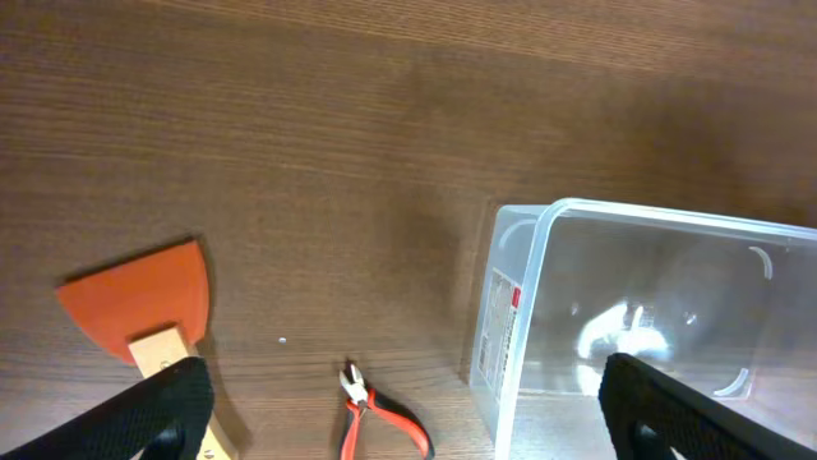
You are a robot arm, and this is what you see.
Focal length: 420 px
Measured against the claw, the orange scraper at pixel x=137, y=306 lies left.
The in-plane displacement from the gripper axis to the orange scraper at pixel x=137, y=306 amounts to 19.3 cm left and 10.4 cm down.
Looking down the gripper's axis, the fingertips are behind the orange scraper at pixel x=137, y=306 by 16.8 cm.
